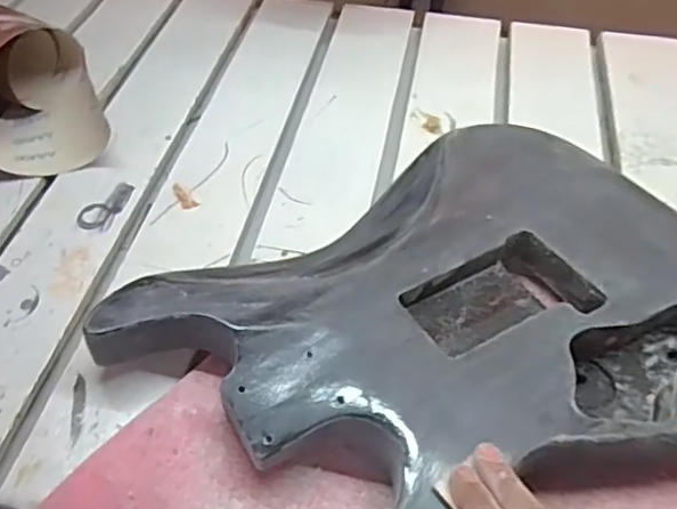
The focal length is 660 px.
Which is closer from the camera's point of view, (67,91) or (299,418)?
(299,418)

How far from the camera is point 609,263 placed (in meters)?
0.505

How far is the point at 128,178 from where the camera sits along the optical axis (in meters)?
0.611

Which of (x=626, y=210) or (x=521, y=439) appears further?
(x=626, y=210)

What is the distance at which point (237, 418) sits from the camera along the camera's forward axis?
41.3cm

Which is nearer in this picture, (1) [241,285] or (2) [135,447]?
(2) [135,447]

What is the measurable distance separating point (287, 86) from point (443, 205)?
28.0cm

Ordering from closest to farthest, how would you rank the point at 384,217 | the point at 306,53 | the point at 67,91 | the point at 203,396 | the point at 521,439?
the point at 521,439
the point at 203,396
the point at 384,217
the point at 67,91
the point at 306,53

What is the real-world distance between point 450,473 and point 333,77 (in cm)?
48.9

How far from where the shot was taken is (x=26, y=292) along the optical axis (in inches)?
20.22

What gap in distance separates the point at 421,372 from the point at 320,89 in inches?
15.76

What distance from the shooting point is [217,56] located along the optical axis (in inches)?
29.97

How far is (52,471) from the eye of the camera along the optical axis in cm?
42.0

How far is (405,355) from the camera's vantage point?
1.428ft

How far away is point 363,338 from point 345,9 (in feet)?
1.770

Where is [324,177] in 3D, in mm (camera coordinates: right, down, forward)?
(-15, -73, 633)

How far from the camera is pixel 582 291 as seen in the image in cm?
50.6

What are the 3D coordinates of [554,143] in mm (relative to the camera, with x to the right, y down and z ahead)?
(180, -95, 588)

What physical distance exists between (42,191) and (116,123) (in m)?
0.109

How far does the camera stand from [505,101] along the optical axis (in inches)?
28.72

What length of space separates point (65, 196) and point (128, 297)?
191mm

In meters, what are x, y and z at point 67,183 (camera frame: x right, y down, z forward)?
(-0.258, -0.068, 0.602)

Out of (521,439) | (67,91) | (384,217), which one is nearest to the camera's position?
(521,439)
